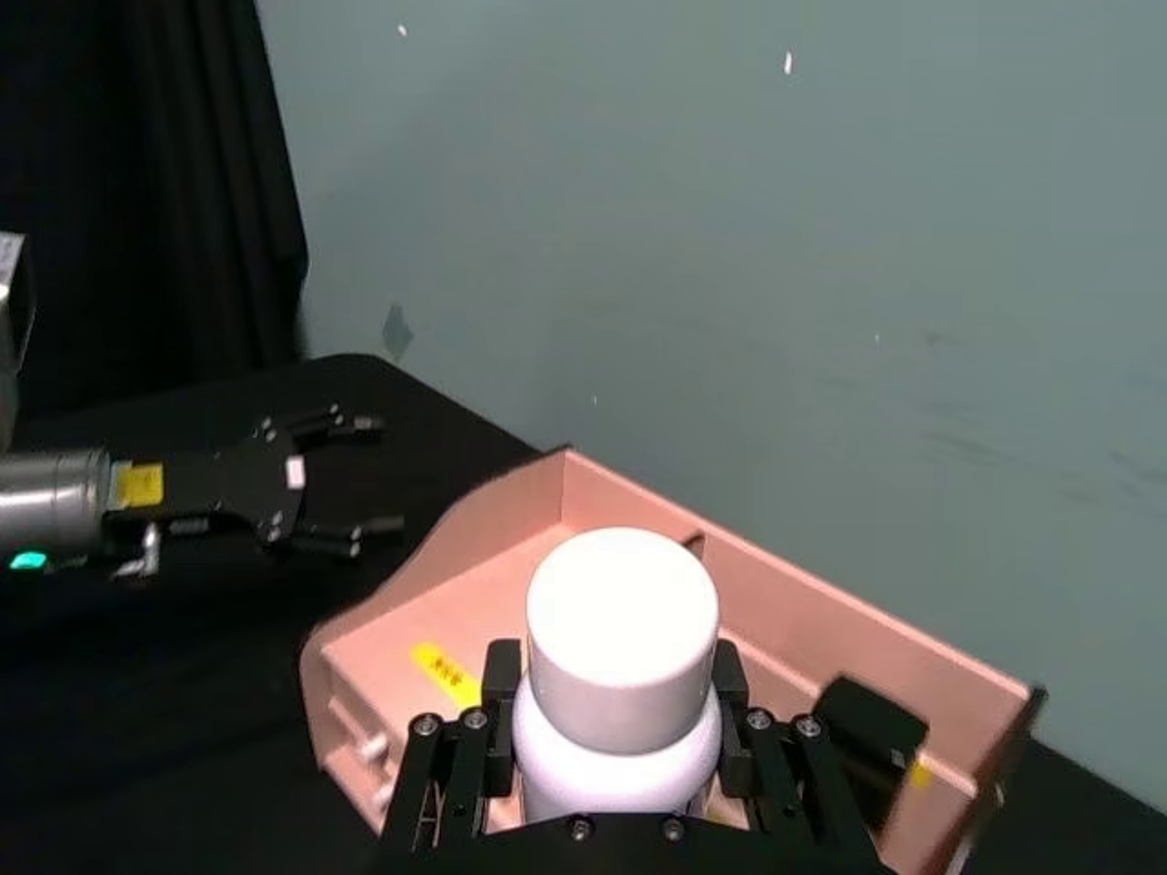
Q: I'd like to know the width of the white cap at <622, 602>. (in millimetres) Just the number.
A: 31
